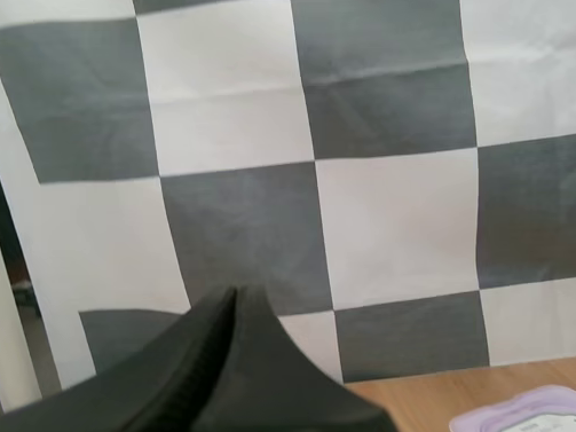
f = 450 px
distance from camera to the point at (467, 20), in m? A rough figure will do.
That's 0.41 meters.
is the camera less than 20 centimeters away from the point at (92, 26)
no
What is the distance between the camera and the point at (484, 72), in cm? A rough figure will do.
The camera is 41 centimeters from the point at (484, 72).
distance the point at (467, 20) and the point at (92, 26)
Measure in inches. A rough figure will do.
14 inches or so.
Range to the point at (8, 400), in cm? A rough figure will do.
Its depth is about 50 centimeters.
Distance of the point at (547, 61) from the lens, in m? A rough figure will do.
Around 0.41 meters.
